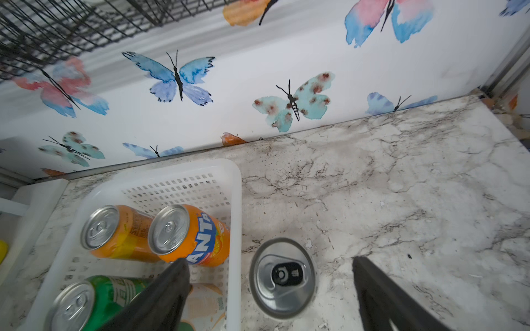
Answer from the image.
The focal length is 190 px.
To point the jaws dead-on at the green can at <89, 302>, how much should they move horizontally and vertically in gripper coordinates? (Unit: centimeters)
19cm to the left, 12cm down
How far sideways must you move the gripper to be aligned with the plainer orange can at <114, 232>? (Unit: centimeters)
19cm to the left
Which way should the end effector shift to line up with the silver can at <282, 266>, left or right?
right
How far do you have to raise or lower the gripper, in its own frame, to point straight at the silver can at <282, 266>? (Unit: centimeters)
5cm down
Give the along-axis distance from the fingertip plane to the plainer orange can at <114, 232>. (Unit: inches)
approximately 4in
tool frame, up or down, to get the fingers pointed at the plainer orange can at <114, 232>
down
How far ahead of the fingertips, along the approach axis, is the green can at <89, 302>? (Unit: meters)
approximately 0.05m
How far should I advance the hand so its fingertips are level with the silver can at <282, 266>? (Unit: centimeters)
approximately 4cm
